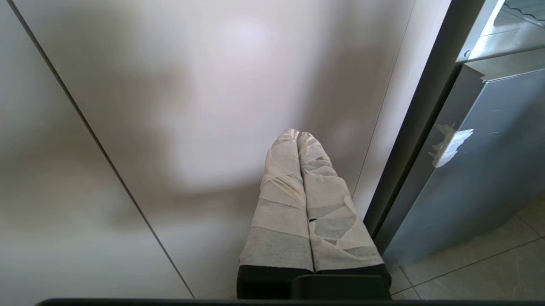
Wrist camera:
Question: Let me know the depth of point column 119, row 241. Give it in inches. Format: JSON
Answer: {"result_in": 20.9}

Question: Depth estimate for point column 198, row 52, please. Give it in inches. Format: JSON
Answer: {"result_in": 13.1}

Question: How far back from the lens is point column 342, row 101 in inches? Format: JSON
Answer: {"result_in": 18.5}

Question: Which sits further from the lens, point column 514, row 199 or point column 132, row 228? Format: JSON
Answer: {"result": "point column 514, row 199"}

Question: Distance of point column 465, row 173 from the lens in inches? Format: JSON
Answer: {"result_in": 24.1}

Question: At what distance from the camera does point column 135, row 50 appear in inches? Format: JSON
Answer: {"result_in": 12.2}

